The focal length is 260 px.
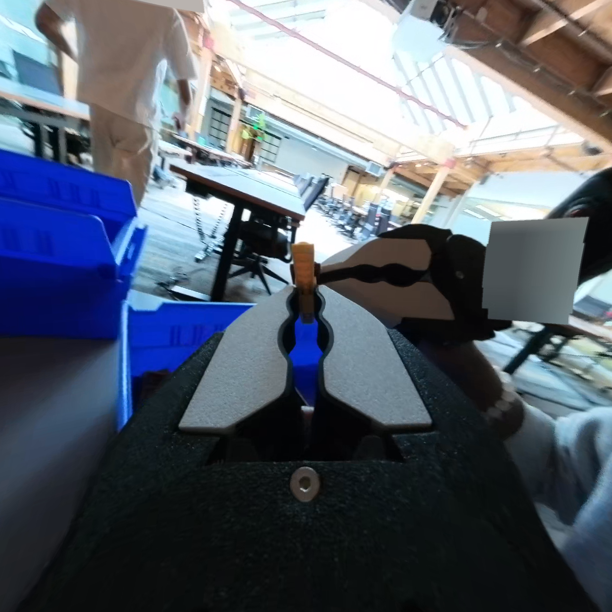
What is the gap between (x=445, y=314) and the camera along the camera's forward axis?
0.533 feet

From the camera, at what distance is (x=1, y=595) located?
146mm

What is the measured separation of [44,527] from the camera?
0.572 ft

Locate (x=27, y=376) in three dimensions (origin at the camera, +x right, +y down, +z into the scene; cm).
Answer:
(-27.8, 7.1, 25.6)

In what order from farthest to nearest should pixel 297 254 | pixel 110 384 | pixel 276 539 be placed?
pixel 110 384 > pixel 297 254 > pixel 276 539

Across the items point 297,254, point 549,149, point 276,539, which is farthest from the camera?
point 549,149

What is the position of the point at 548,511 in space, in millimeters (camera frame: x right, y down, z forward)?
(275, 233, 291)

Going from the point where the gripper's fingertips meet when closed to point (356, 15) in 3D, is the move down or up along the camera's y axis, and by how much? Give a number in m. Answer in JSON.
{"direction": "up", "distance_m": 4.037}

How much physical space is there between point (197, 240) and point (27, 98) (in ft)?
4.478

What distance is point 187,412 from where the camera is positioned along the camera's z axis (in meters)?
0.067

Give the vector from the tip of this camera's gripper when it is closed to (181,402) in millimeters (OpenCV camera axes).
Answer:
(-34, 35, -74)

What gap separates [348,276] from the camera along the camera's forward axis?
0.515ft

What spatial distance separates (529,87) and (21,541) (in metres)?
5.250

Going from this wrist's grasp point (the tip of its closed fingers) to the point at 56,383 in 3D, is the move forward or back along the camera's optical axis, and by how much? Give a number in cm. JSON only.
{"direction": "forward", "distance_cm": 11.6}

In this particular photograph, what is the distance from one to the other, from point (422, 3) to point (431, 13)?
0.120m

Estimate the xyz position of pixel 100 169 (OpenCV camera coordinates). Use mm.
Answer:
(-1214, -808, 1519)

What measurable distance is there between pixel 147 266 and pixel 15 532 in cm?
198.0

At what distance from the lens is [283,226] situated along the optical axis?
177.5cm

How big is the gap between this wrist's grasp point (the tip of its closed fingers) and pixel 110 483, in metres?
0.109

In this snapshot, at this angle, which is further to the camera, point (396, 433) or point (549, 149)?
point (549, 149)

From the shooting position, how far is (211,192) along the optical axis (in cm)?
142.8

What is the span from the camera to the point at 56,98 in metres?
2.153

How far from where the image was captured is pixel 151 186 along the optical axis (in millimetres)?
3826

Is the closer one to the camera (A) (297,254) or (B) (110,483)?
(B) (110,483)

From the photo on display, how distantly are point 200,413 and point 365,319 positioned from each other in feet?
0.214
